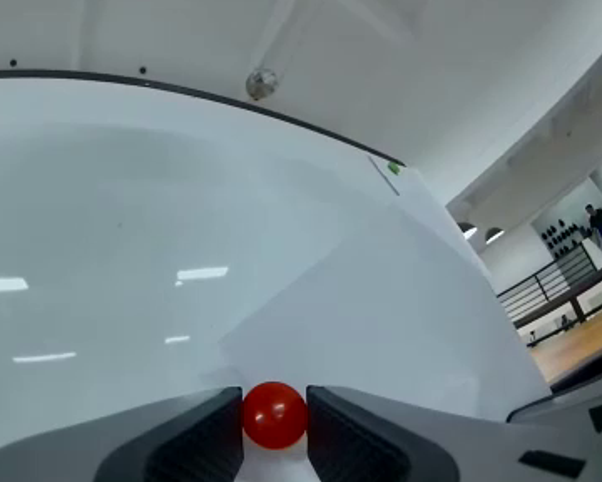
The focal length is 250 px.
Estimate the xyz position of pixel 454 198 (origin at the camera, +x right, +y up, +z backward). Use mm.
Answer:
(1589, 462, -2428)

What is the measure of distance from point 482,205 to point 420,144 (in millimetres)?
2337

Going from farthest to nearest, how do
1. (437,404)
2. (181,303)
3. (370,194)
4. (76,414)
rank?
(370,194)
(437,404)
(181,303)
(76,414)

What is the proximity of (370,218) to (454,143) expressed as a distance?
2728 mm

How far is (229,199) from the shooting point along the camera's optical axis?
0.188 m

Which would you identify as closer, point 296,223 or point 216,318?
point 216,318

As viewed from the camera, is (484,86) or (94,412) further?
(484,86)

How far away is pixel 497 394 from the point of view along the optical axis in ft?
0.805

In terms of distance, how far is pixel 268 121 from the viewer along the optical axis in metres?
0.316

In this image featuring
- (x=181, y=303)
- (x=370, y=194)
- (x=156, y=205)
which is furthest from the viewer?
(x=370, y=194)

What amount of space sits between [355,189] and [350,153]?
0.382 feet

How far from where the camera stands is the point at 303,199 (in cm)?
24.3

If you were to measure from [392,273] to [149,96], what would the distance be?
0.312m

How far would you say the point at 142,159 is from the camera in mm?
165

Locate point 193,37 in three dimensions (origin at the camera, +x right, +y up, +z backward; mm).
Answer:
(-646, 1290, -1282)

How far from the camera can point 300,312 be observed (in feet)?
0.528

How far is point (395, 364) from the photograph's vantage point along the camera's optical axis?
17.9cm

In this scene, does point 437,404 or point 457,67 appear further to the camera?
point 457,67

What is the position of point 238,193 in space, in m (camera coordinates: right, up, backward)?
(-0.050, 0.039, -0.198)

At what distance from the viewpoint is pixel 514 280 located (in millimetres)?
3758

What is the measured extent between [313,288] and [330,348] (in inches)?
1.76

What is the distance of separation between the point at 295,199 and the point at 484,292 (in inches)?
15.58

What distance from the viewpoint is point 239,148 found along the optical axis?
0.786ft
